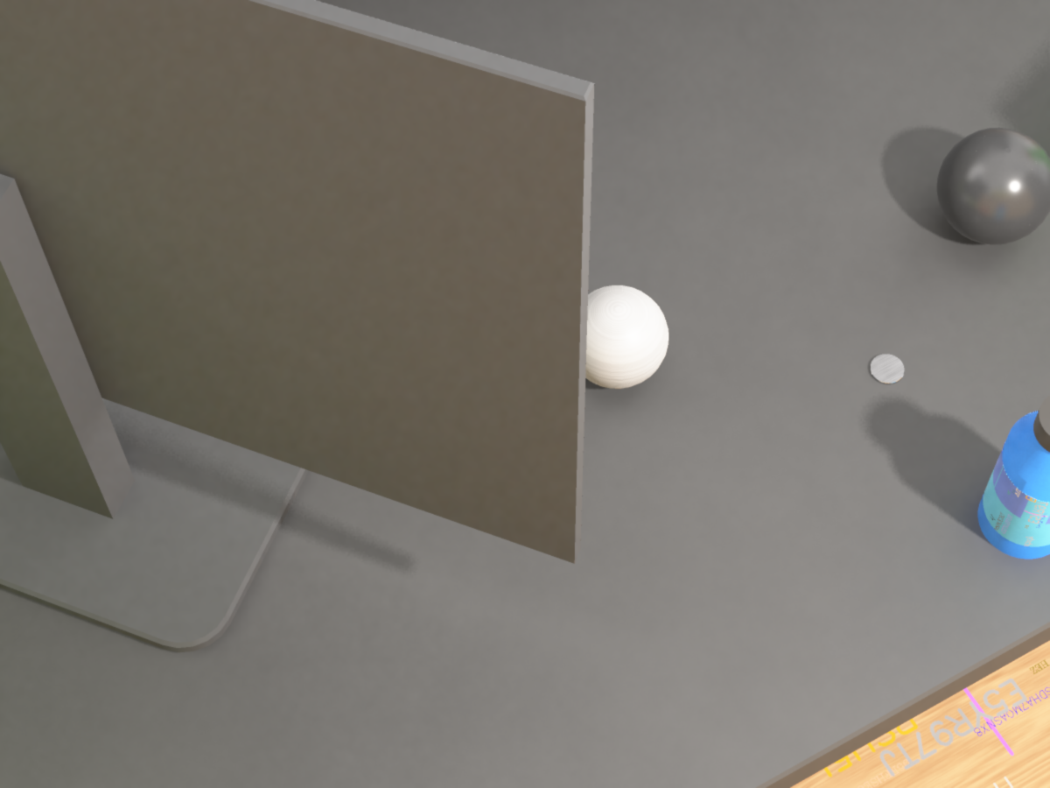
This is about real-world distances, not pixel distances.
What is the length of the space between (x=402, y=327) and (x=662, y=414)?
308 mm

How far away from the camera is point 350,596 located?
1.011 metres

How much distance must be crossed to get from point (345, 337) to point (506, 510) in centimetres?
13.1

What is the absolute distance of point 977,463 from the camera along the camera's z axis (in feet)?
3.434

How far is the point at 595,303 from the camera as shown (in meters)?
1.039

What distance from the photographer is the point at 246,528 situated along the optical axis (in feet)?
3.349

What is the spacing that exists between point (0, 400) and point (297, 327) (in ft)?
0.675

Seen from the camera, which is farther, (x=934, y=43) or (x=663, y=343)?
(x=934, y=43)

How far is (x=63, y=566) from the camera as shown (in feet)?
3.317

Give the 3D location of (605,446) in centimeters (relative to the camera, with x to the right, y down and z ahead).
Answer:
(4.5, 2.9, 105.5)

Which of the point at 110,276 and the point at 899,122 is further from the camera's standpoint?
the point at 899,122

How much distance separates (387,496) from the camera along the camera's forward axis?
3.059 feet

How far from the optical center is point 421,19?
1212 millimetres

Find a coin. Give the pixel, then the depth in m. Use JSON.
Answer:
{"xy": [886, 369], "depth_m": 1.076}

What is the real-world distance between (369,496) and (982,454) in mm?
335

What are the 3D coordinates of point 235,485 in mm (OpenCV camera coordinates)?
(-156, 49, 1034)

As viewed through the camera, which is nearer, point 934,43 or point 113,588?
point 113,588

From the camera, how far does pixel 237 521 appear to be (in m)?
1.023
